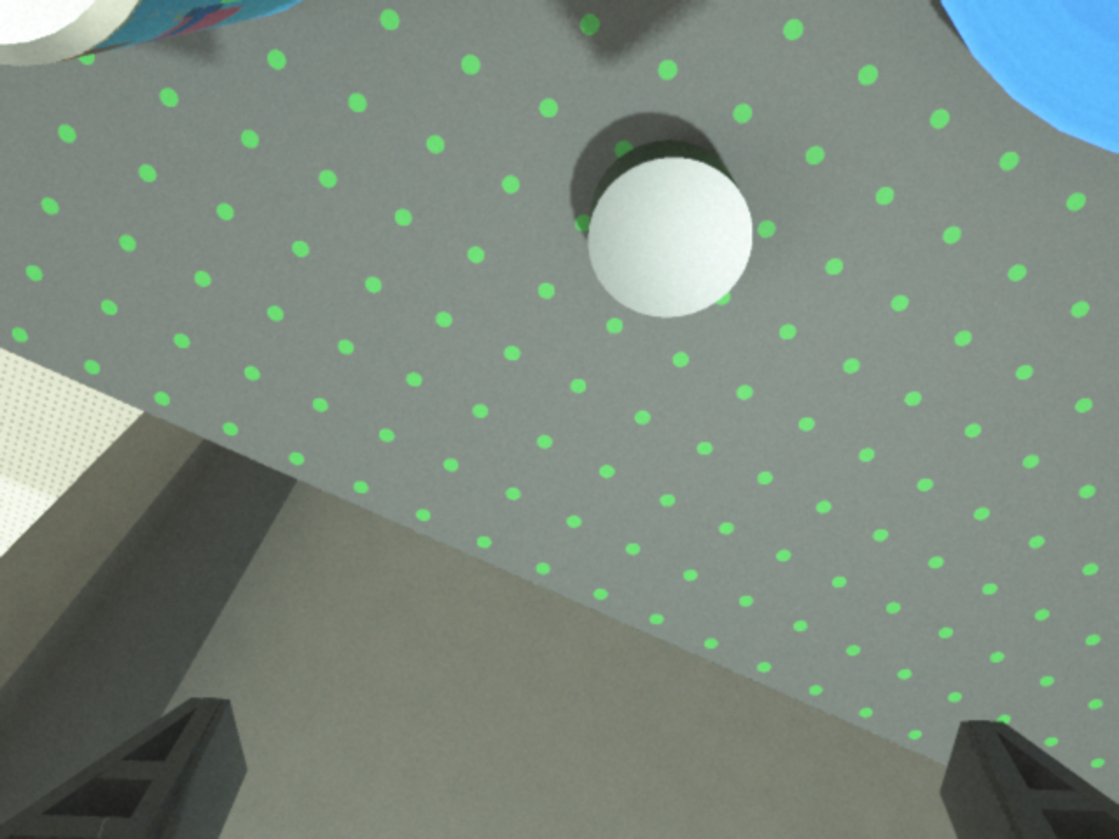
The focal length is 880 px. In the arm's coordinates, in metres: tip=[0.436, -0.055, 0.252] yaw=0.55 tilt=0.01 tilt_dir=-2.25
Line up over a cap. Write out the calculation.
Cap: pixel (668, 229)
Spot straight below the gripper: (600, 258)
Error right in the picture: about 0.020 m
Error up in the picture: about 0.017 m
Picture right, in the arm's axes = (cos(yaw), sin(yaw)) = (cos(0.55), sin(0.55)) = (0.853, 0.523)
Picture up, in the arm's axes = (-sin(yaw), cos(yaw)) = (-0.523, 0.853)
Move = error right * picture right + error up * picture up = 0.020 * (0.853, 0.523) + 0.017 * (-0.523, 0.853) = (0.008, 0.025) m
New position = tip + move = (0.436, -0.055) + (0.008, 0.025) = (0.444, -0.030) m
Distance to move = sqrt(0.008^2 + 0.025^2) = 0.026 m
Already lined up (within 0.02 m)? 0.026 >= 0.02, so no
